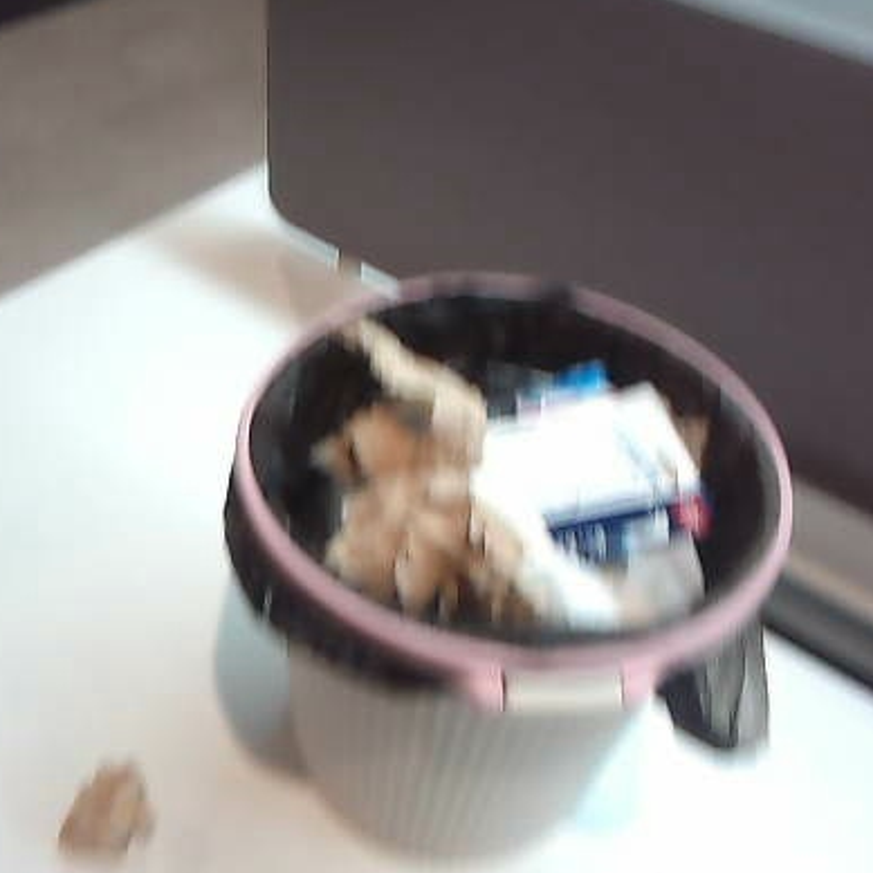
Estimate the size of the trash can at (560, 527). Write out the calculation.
Real size ≈ 24.4 cm
Endpoints: (278, 630), (780, 447)
Size in pixels = √((780 - 278)² + (630 - 447)²) = 534 px
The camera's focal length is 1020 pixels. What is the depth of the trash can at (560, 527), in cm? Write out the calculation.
Depth = focal length × real size / size in pixels = 1020 × 24.4 / 534 = 46.6 cm
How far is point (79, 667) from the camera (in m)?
0.68
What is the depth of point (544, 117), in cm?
74.0
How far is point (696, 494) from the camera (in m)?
0.47
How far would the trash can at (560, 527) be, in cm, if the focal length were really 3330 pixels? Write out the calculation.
Depth = focal length × real size / size in pixels = 3330 × 24.4 / 534 = 152.2 cm
